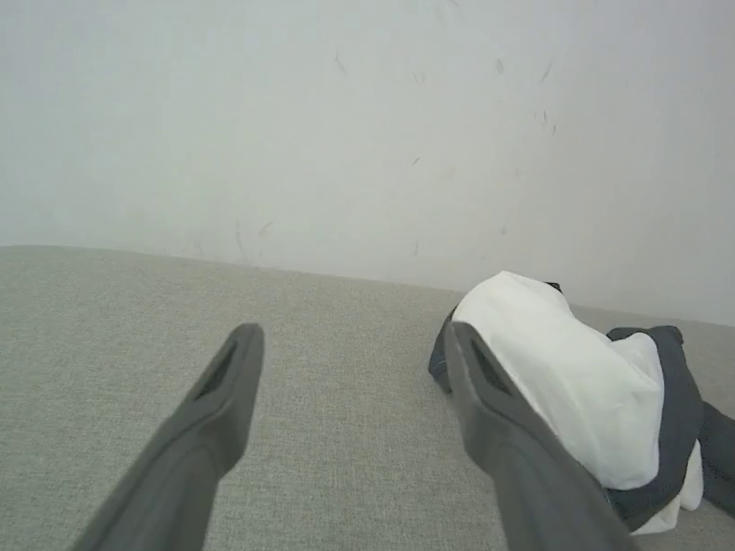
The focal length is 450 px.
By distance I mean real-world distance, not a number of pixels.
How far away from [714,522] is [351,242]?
19.83 inches

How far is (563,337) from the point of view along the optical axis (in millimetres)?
257

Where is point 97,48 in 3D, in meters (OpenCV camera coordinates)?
(-0.330, -0.278, 0.534)

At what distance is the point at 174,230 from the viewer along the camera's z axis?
2.106ft

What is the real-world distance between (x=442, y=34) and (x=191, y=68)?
1.027 feet

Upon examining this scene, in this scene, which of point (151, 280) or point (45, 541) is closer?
point (45, 541)

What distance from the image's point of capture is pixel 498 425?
3.01 inches

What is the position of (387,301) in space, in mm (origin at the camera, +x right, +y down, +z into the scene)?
(20, 27, 462)

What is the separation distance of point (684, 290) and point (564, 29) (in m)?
0.473

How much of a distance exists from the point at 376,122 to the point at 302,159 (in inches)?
4.36

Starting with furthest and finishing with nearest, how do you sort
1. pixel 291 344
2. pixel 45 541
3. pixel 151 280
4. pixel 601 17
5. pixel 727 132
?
pixel 727 132, pixel 601 17, pixel 151 280, pixel 291 344, pixel 45 541

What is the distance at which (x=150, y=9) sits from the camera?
1.698 ft

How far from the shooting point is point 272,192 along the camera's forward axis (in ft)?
2.044

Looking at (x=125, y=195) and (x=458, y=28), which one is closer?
(x=458, y=28)

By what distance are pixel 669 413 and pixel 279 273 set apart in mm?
370

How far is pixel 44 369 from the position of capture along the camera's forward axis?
29.7cm

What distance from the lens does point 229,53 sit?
0.542 metres

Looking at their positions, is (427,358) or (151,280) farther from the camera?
(151,280)

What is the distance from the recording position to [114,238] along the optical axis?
2.105 feet

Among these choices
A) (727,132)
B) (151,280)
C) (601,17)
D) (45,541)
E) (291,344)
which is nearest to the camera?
(45,541)

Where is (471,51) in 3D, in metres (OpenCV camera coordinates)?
(0.128, -0.279, 0.547)

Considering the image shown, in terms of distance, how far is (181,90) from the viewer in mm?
559

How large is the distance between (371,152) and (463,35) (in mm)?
181
